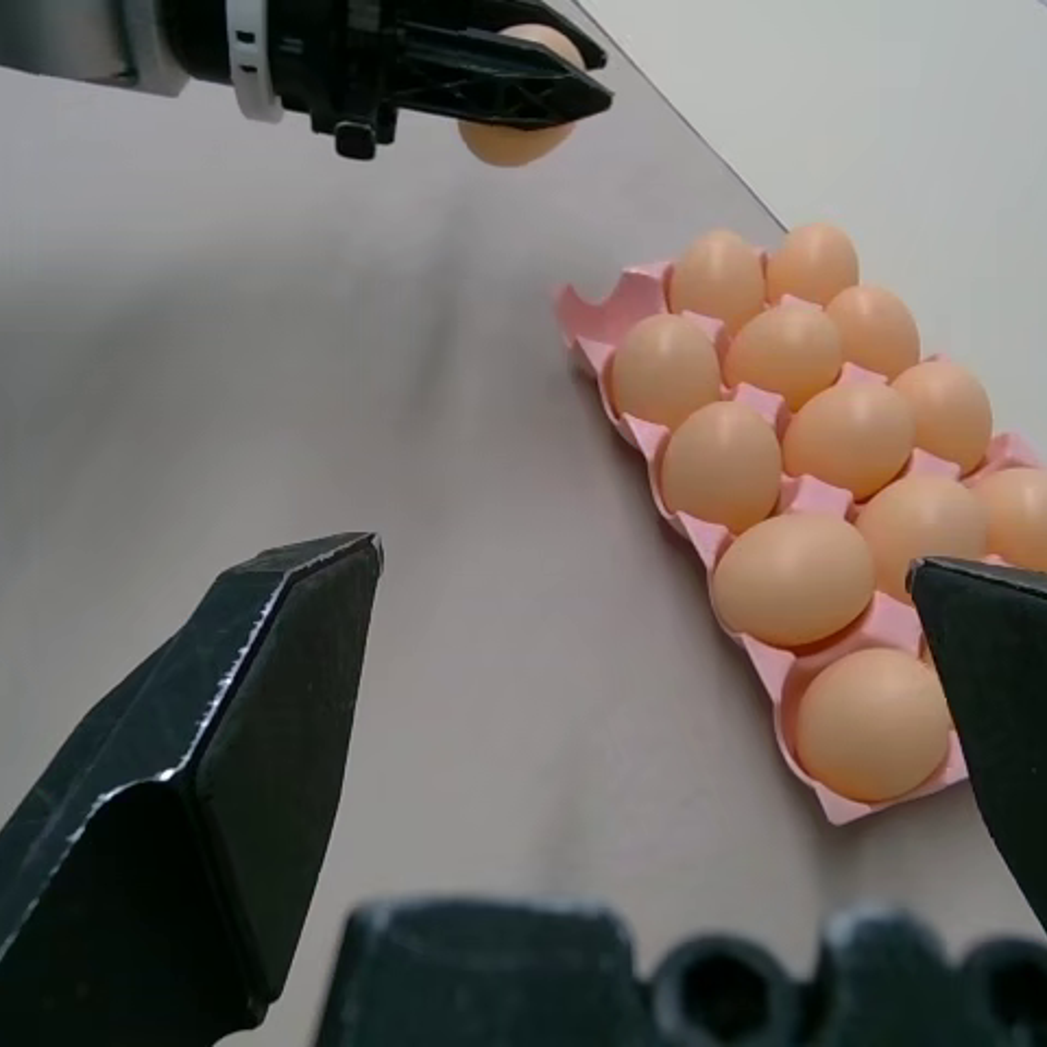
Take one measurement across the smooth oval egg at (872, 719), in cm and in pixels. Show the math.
Real size ≈ 4.0 cm
Opposite edges: (872, 648), (872, 801)
Apparent size = 801 − 648 = 153 px
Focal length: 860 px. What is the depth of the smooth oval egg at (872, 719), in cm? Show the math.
Depth = focal length × real size / apparent size = 860 × 4.0 / 153 = 22.5 cm
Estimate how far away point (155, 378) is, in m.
0.32
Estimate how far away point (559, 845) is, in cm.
23.4
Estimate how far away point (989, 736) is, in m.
0.09
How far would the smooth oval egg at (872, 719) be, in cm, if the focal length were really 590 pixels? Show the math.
Depth = focal length × real size / apparent size = 590 × 4.0 / 153 = 15.4 cm
